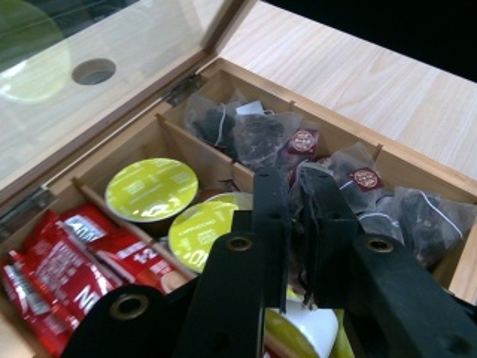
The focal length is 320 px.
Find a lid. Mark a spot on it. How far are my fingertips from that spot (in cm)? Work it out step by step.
Where the fingertips would meet: pixel (291, 200), depth ≈ 11.4 cm
Lid: pixel (152, 187), depth ≈ 19.5 cm
Ahead = object depth − fingertip depth = 19.5 − 11.4 = 8.1 cm
Right of the fingertips ≈ -7.6 cm
Down from the fingertips ≈ -0.3 cm
Distance = √(ahead² + right² + down²) = √(8.1² + (-7.6)² + (-0.3)²) = 11.1 cm
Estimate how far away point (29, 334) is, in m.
0.15
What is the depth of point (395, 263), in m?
0.07
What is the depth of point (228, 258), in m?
0.07
